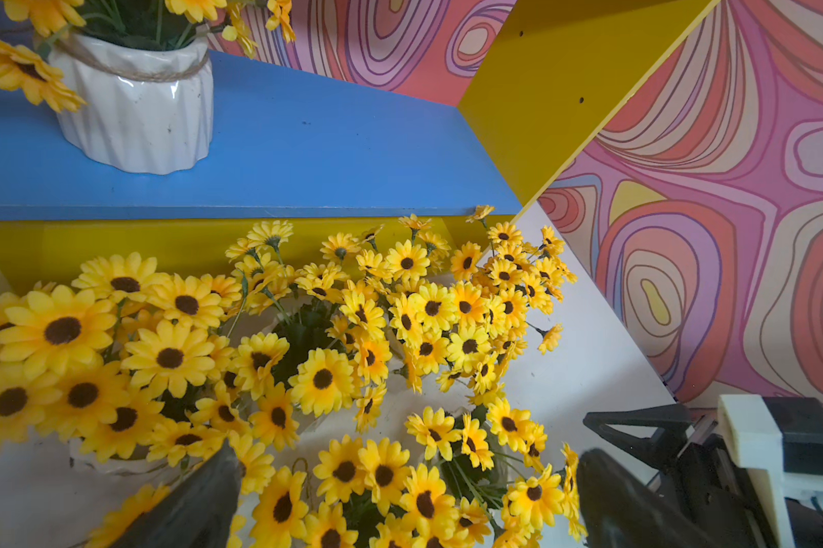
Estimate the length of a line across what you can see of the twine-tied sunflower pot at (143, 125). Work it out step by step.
Physical size: about 7.7 cm
Edge pixels: (130, 172), (131, 48)
Apparent size = sqrt((131 - 130)^2 + (172 - 48)^2) = 124 px
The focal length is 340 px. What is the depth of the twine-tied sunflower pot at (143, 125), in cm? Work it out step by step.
Distance = focal length * physical size / apparent size = 340 * 7.7 / 124 = 21.1 cm
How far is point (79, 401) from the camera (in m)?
0.169
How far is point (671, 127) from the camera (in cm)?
66.4
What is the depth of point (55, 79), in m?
0.139
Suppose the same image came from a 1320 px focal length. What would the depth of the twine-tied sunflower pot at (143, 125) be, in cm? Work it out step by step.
Distance = focal length * physical size / apparent size = 1320 * 7.7 / 124 = 82.0 cm
